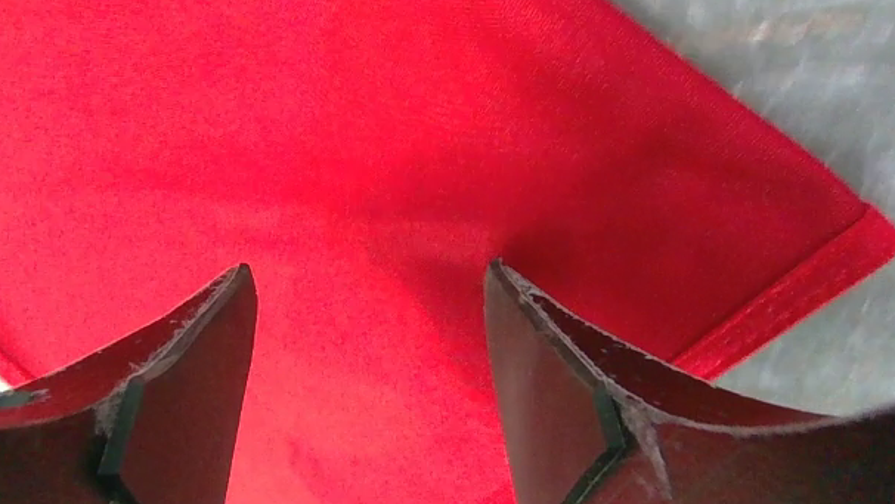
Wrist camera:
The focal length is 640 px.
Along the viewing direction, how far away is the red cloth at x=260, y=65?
about 0.162 m
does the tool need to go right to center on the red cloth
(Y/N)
N
